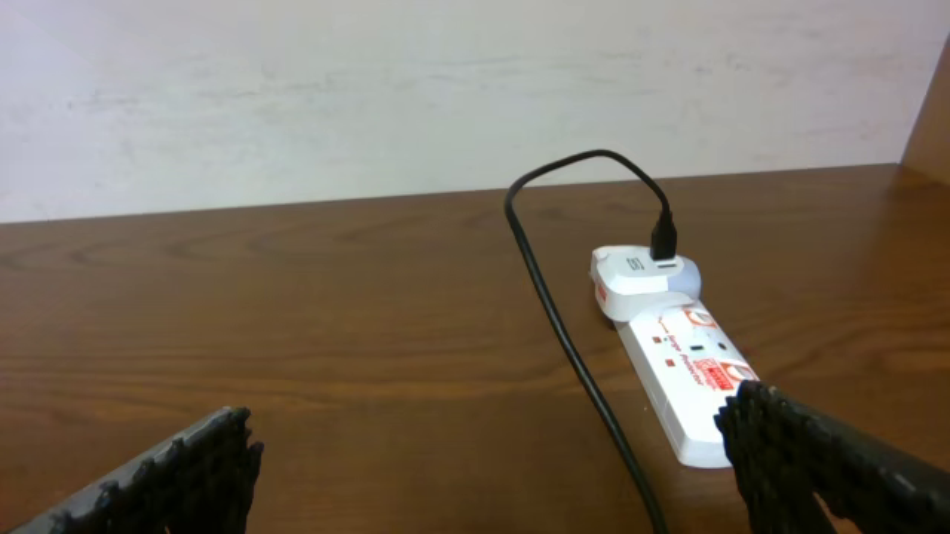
Prompt: Lateral shift needed to align the end effector with the white adapter in cm?
Response: 13.7 centimeters right

Prompt: Depth of the white adapter from the viewer in cm?
Response: 30.1 centimeters

